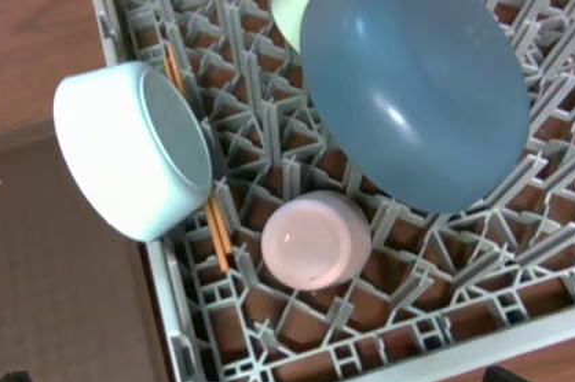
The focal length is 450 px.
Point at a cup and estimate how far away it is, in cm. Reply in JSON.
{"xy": [134, 149], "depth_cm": 25.1}
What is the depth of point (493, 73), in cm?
30.5
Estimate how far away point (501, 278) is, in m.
0.353
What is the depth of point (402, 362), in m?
0.324
